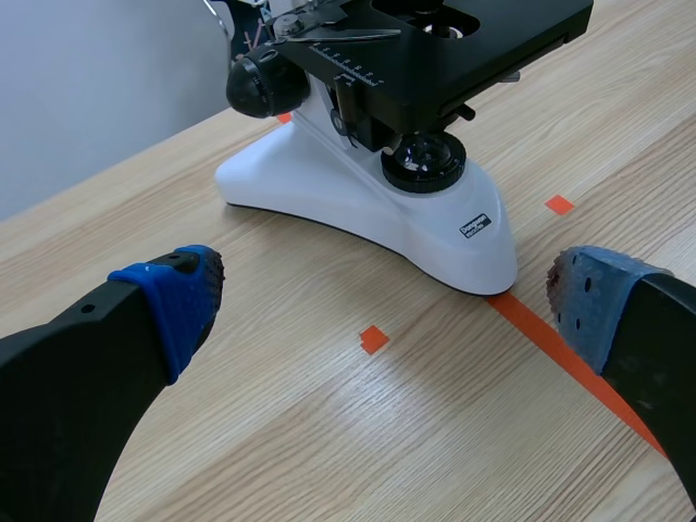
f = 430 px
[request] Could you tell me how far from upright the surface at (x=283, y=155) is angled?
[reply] 76°.
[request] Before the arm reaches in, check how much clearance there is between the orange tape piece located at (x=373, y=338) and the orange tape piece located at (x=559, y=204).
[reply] 0.20 m.
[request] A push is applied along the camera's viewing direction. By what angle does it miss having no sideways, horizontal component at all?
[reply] 38°.
